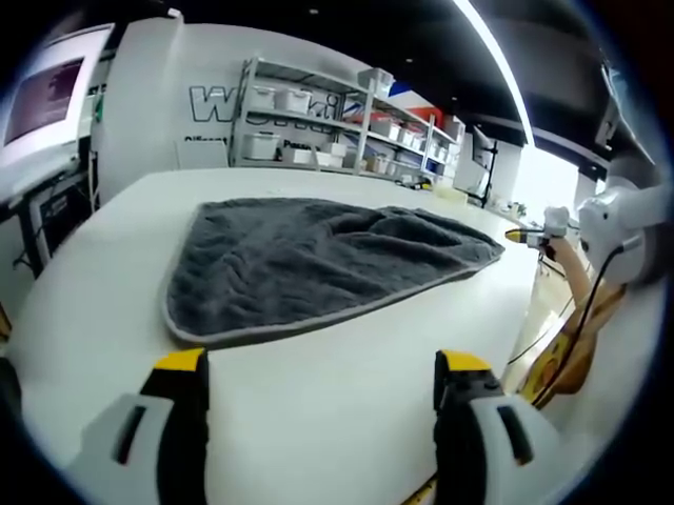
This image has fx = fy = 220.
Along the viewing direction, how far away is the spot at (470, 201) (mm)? The camera is 2055 millimetres from the spot at (470, 201).
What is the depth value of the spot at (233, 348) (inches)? 5.2 inches.
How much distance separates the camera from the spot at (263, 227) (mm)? Roughly 288 millimetres from the viewpoint.
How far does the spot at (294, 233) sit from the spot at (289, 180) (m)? Approximately 0.602 metres.
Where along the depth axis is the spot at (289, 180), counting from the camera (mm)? It's about 822 millimetres away.
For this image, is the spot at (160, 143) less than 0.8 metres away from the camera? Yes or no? no
